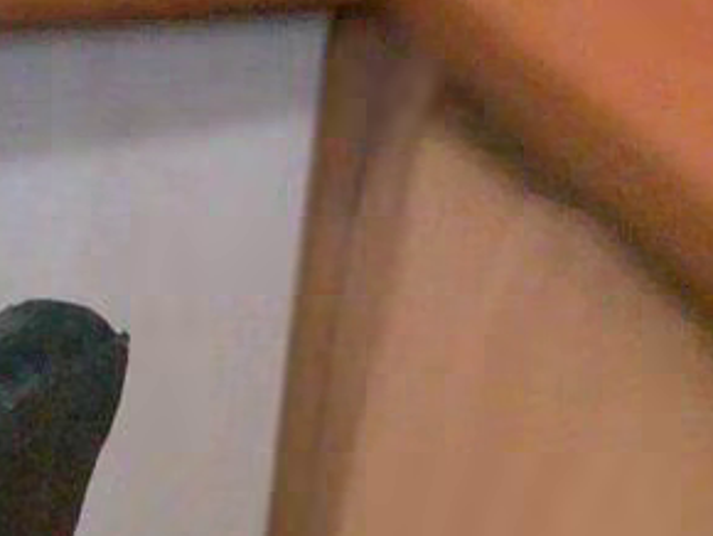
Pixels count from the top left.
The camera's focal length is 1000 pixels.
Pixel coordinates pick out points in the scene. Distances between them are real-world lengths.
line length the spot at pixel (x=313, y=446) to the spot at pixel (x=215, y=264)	15.9 cm
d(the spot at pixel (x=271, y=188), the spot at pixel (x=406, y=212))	6.4 cm
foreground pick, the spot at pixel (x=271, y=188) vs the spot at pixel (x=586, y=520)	the spot at pixel (x=586, y=520)
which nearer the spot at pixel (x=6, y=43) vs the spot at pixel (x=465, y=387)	the spot at pixel (x=6, y=43)
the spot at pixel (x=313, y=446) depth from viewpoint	56.5 cm
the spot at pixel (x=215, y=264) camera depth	45.1 cm
